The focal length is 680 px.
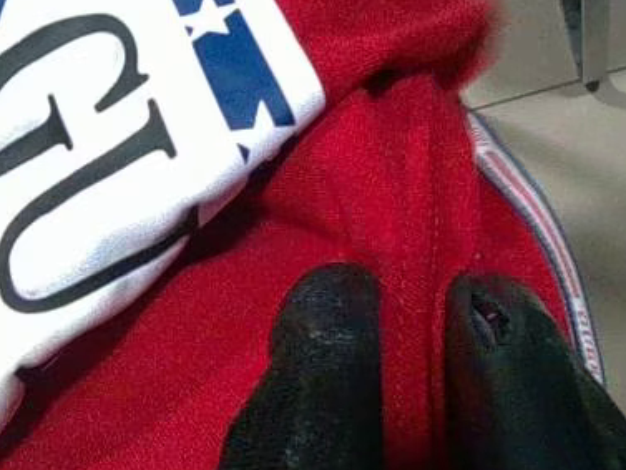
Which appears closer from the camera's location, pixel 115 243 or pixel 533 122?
pixel 115 243

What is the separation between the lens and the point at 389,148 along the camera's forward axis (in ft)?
0.368

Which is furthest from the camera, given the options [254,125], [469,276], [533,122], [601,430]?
[533,122]

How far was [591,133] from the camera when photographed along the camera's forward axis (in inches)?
31.38

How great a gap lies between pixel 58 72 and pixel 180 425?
65 millimetres

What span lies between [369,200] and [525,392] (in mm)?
47

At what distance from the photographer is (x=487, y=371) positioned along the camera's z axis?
7.0 centimetres

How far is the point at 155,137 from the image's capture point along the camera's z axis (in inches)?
4.37

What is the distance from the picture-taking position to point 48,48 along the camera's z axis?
0.403 feet

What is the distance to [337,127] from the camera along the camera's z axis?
0.365 feet

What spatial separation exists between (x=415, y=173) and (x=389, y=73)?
0.075 feet

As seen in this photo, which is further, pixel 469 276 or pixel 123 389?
pixel 123 389

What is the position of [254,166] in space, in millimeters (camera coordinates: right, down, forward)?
(-9, -11, 109)

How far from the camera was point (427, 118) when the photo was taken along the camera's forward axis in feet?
0.377

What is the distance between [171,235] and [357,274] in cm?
3.6

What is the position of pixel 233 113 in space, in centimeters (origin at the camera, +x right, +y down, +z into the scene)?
(-1.3, -1.9, 10.9)

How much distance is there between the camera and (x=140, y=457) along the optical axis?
0.368 ft

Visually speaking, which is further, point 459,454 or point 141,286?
point 141,286

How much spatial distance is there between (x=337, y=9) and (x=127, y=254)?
2.16 inches

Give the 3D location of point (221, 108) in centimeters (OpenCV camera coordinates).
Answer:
(-1.5, -2.0, 10.9)

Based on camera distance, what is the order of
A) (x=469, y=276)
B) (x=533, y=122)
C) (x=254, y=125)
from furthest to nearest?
(x=533, y=122)
(x=254, y=125)
(x=469, y=276)

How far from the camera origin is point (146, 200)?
10.8 cm
